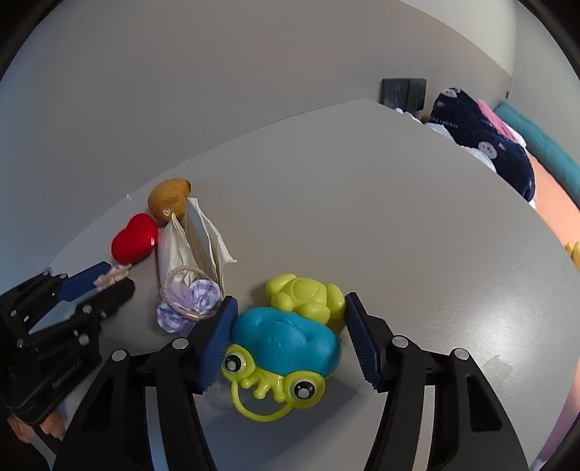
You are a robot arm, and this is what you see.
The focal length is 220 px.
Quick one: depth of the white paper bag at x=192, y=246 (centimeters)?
13.7

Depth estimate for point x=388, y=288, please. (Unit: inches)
5.1

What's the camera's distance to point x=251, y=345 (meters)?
0.090

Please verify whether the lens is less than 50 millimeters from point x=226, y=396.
nope

